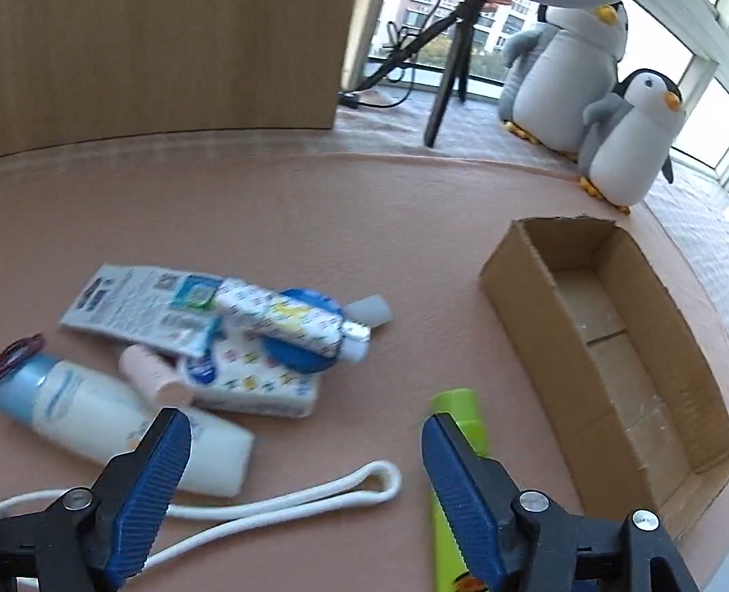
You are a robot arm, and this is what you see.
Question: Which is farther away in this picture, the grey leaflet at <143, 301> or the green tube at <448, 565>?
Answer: grey leaflet

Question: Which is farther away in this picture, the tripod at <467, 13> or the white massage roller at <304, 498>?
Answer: tripod

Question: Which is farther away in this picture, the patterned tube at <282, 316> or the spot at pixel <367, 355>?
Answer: spot at pixel <367, 355>

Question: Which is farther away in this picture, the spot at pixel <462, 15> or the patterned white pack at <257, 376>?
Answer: spot at pixel <462, 15>

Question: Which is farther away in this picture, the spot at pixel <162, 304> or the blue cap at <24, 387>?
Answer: spot at pixel <162, 304>

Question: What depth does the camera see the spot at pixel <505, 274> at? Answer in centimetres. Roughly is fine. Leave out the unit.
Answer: 30

